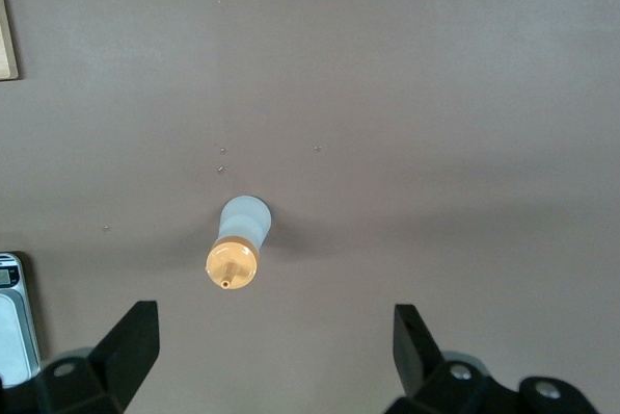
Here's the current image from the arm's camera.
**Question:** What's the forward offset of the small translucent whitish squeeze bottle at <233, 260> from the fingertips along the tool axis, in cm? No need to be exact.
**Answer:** 24 centimeters

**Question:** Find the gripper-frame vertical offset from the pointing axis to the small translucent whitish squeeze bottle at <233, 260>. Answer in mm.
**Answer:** down by 65 millimeters

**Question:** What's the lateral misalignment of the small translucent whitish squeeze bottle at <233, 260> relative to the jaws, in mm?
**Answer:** left by 61 millimeters

